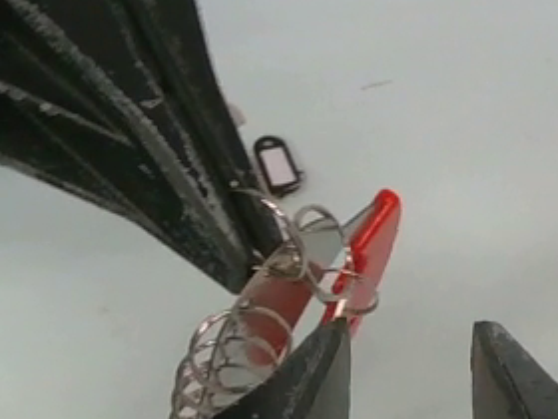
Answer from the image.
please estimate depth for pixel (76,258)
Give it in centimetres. Approximately 46.1 cm
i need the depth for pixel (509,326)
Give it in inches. Approximately 17.7 in
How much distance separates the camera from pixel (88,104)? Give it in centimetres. Approximately 16.6 cm
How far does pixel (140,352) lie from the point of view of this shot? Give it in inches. Approximately 16.9 in
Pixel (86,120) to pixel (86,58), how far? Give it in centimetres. Approximately 2.2 cm
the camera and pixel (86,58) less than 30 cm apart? Yes
